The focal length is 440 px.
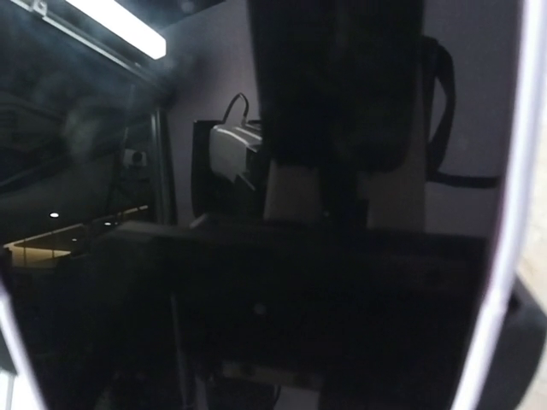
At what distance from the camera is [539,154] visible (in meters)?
0.309

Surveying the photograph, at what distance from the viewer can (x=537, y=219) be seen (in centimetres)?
27.9

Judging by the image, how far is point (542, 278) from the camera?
0.837 ft

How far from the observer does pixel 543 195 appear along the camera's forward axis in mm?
288

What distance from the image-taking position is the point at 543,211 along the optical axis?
28.1 centimetres

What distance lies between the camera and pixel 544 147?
12.26 inches
